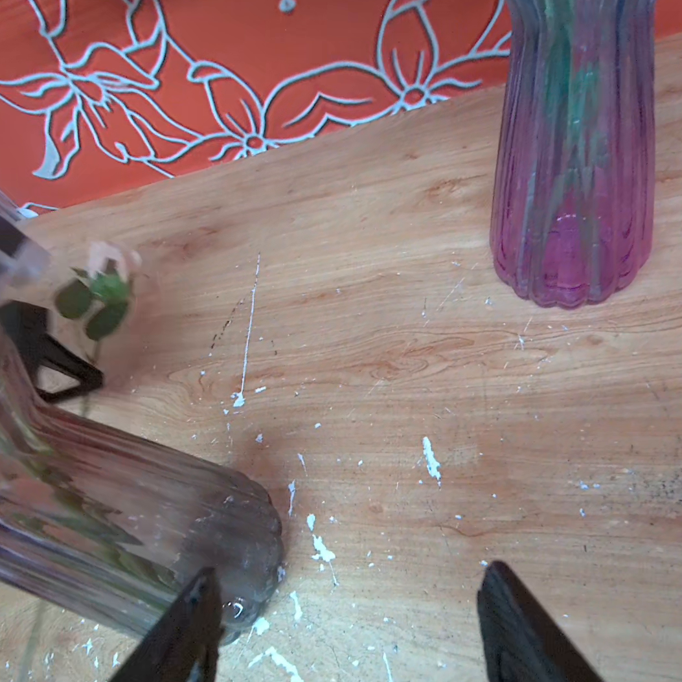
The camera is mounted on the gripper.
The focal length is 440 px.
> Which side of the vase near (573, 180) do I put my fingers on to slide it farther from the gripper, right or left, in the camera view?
left
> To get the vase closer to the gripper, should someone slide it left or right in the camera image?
left
